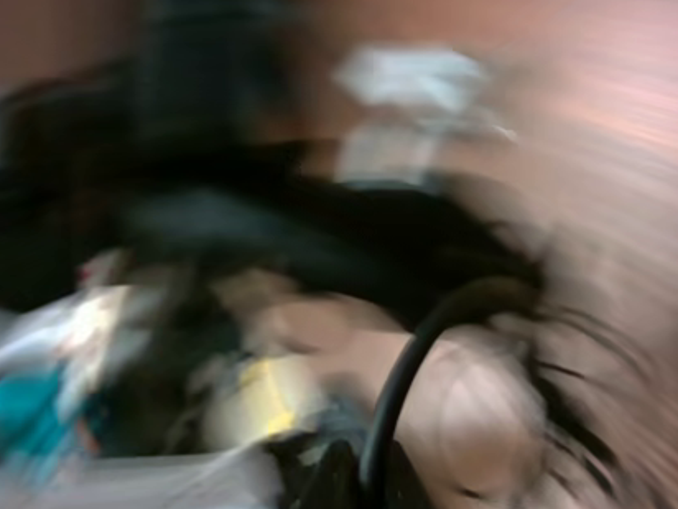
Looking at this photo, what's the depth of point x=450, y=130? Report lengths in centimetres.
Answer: 52.5 centimeters
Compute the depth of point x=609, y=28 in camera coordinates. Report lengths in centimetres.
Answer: 40.2 centimeters
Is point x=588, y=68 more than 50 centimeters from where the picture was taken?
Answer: No
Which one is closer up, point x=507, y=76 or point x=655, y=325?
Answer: Point x=655, y=325
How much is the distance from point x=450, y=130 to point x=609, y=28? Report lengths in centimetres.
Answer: 16.6 centimeters
